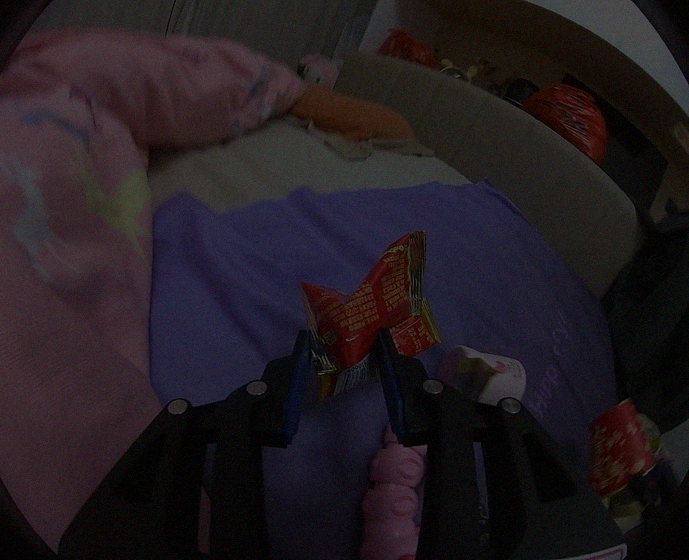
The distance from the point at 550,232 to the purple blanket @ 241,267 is 87.8 centimeters.
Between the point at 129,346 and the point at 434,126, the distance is 103.9 centimeters.
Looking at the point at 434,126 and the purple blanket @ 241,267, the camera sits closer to the purple blanket @ 241,267.
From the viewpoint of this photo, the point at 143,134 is 22.5 centimeters away.
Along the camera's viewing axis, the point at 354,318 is 10.2 centimeters out.
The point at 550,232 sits 63.9 centimeters from the camera.
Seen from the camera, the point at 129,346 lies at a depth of 11.0 centimeters.
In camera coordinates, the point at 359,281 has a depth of 24.9 centimeters.
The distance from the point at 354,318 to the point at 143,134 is 34.0 centimeters.
